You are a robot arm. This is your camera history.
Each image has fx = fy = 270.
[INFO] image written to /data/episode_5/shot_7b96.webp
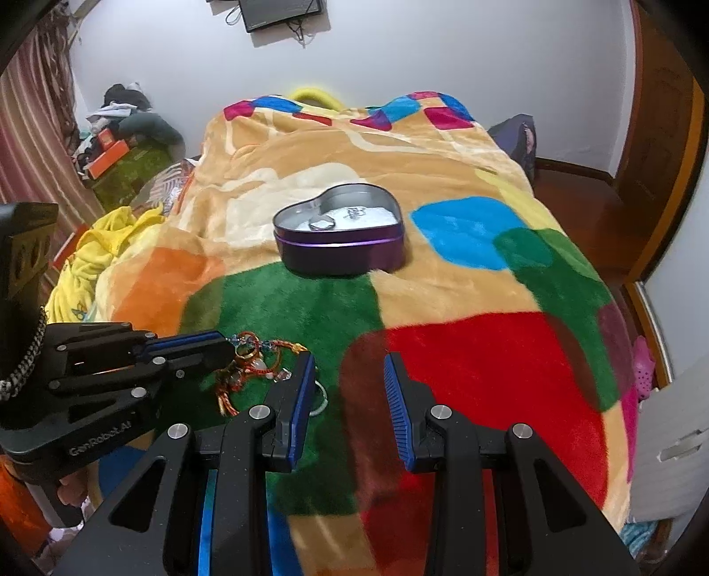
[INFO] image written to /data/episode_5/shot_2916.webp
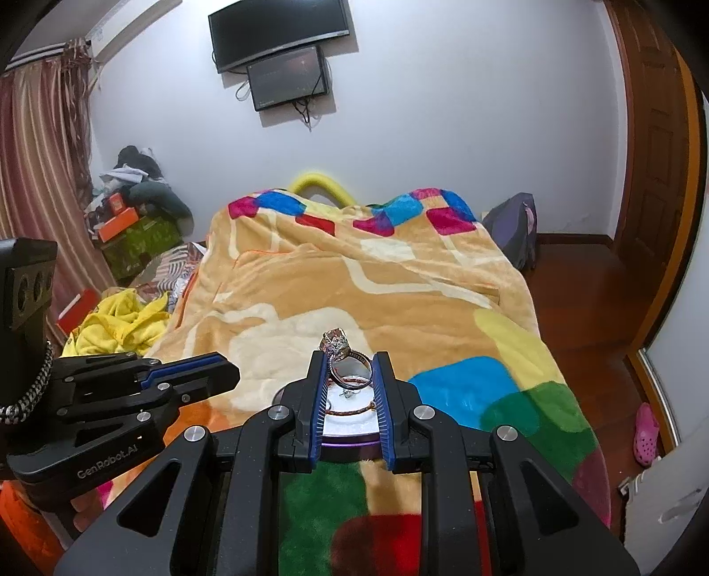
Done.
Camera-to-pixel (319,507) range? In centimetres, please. 15.7
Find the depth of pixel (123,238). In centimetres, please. 123.2
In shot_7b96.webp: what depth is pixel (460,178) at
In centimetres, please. 26.6
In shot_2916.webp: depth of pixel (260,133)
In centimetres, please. 128.8
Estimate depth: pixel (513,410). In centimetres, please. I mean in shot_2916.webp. 19.4
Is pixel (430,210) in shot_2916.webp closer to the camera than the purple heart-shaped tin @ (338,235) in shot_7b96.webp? no
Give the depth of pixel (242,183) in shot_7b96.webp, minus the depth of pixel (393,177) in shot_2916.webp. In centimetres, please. -103.6
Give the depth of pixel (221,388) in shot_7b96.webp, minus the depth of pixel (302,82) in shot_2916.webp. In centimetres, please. -89.4
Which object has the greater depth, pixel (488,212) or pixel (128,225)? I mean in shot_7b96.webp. pixel (128,225)
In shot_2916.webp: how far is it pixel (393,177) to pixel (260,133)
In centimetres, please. 78.5
